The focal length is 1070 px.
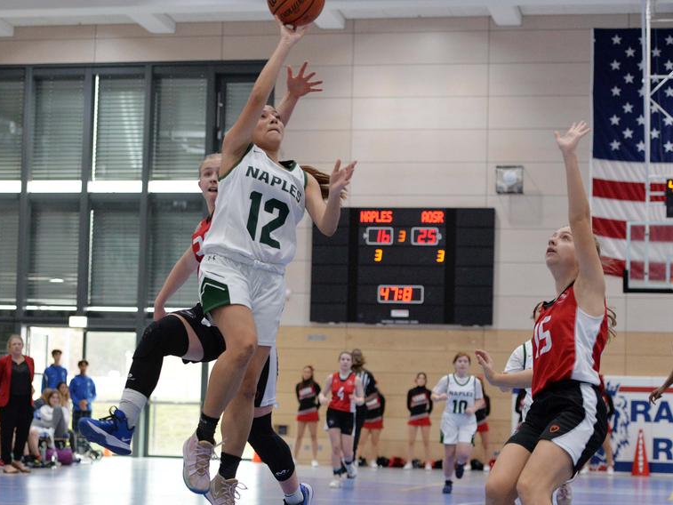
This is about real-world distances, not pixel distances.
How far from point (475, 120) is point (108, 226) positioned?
8.43 meters

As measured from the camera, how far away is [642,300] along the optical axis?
70.2ft

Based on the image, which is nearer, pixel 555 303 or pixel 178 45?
pixel 555 303

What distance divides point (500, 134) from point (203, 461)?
17561mm

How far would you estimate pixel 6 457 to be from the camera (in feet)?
50.4

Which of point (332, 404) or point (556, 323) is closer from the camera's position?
point (556, 323)

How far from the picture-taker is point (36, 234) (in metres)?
24.1

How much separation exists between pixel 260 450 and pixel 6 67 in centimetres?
2032

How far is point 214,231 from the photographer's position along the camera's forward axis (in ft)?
19.2

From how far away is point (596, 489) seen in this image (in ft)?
51.0

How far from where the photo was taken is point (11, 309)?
78.9 feet

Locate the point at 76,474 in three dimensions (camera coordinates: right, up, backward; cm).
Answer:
(-381, -325, -1560)

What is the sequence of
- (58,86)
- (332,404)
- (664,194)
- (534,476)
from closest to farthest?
(534,476) < (332,404) < (664,194) < (58,86)

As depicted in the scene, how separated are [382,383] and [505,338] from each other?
8.78ft

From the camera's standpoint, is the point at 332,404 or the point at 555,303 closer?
the point at 555,303

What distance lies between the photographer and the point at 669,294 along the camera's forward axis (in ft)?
69.7

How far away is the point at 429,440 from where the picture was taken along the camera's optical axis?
21.7 metres

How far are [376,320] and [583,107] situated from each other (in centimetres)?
609

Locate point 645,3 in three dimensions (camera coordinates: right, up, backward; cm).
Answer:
(556, 448, -1936)

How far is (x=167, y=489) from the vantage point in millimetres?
12642

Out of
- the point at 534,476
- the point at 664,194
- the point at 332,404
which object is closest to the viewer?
the point at 534,476

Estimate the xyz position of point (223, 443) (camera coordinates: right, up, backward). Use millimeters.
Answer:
(-624, -1055, -5901)

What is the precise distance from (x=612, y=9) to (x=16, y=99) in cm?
1343
